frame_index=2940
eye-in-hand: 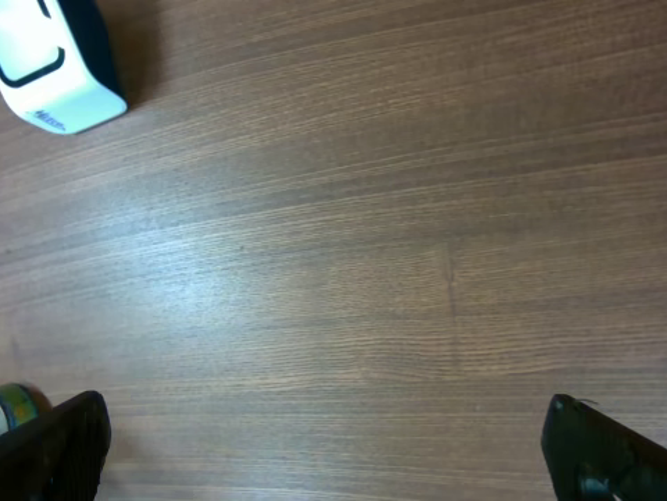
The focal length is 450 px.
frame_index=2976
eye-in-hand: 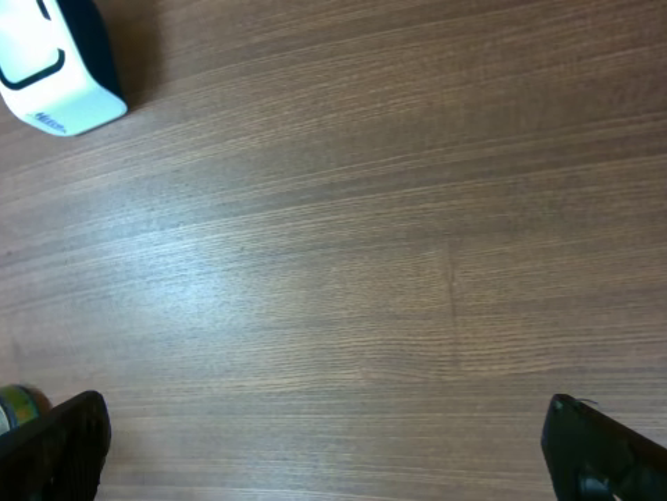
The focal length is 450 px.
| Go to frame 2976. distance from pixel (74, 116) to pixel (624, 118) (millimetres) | 445 |
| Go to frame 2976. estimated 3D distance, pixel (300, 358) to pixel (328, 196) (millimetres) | 135 |
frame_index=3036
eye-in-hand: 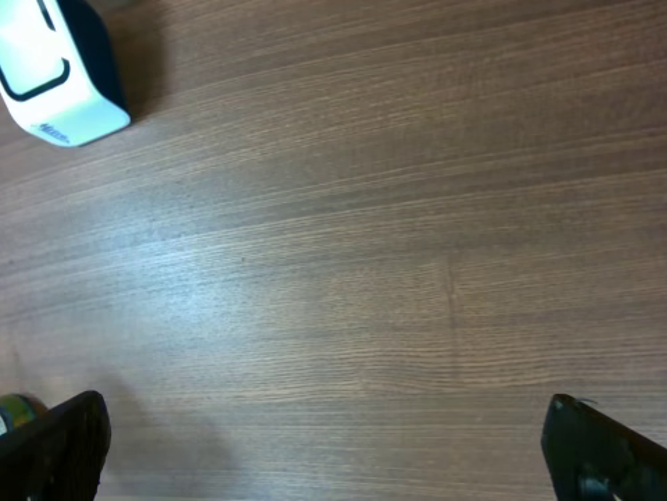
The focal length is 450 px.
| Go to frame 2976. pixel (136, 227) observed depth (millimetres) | 418 |
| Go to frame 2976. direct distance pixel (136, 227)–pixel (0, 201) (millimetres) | 176 |
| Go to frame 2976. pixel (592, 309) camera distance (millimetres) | 315 |
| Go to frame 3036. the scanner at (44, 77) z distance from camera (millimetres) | 370 |
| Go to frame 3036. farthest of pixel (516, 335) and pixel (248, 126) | pixel (248, 126) |
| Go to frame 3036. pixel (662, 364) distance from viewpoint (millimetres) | 305 |
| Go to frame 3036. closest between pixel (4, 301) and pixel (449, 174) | pixel (449, 174) |
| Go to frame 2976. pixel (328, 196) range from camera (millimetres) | 367 |
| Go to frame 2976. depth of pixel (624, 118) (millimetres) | 310 |
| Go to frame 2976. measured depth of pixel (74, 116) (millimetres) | 400 |
